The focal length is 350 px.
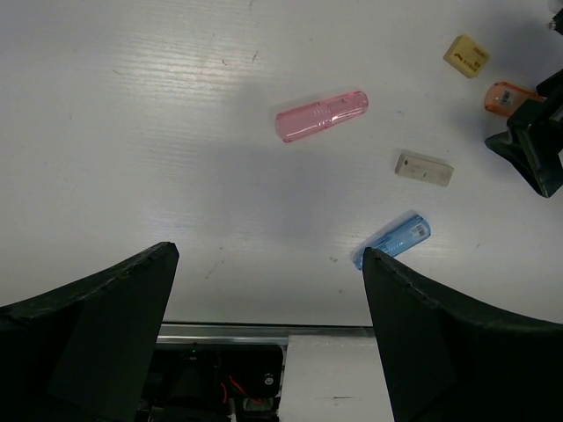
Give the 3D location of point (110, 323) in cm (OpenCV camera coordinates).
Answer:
(-4.7, 3.0, 9.5)

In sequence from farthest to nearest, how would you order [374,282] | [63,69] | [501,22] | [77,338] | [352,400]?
[352,400] > [501,22] > [63,69] > [374,282] > [77,338]

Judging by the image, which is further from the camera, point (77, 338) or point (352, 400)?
point (352, 400)

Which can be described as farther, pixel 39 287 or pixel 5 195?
pixel 39 287

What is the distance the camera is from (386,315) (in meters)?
0.116

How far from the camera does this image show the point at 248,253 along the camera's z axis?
0.353 metres

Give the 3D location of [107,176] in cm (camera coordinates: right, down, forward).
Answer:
(-15.8, -3.5, 31.3)

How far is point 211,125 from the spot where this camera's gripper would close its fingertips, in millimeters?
194

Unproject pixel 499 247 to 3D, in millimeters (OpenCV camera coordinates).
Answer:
(244, 37, 384)

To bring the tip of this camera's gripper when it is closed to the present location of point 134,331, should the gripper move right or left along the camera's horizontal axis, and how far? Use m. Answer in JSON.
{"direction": "left", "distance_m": 0.041}

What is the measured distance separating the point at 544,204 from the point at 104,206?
45.4 centimetres

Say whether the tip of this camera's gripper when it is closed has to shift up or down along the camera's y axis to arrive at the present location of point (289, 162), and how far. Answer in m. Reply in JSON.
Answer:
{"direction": "up", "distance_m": 0.066}

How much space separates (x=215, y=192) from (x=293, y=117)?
0.100 meters

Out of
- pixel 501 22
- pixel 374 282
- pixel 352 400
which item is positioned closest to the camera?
pixel 374 282

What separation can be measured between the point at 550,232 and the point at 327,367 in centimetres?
29.7

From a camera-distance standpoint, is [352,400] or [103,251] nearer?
[103,251]

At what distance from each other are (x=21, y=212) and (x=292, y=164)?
0.255m

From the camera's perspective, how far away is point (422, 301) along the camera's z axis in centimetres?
8.7

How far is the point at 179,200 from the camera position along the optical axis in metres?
0.327

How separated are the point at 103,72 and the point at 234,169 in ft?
0.442

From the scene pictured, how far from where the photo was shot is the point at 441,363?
0.077m

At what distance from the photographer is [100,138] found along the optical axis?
30.2 cm

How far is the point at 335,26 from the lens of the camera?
29.3cm

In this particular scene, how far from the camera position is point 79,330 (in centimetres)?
8.0

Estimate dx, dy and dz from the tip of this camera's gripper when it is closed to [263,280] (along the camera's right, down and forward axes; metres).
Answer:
(-0.013, 0.054, 0.216)

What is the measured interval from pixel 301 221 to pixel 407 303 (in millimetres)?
252

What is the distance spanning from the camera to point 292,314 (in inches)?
15.11
